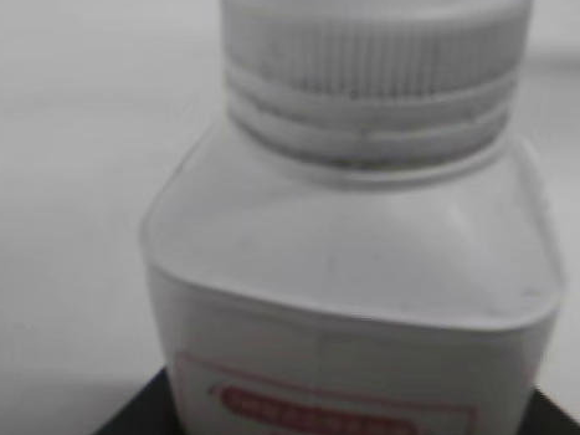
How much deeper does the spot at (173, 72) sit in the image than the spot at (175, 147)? 56mm
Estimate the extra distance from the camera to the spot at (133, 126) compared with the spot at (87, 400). 109mm
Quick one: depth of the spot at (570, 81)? 312mm
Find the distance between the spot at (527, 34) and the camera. 357mm
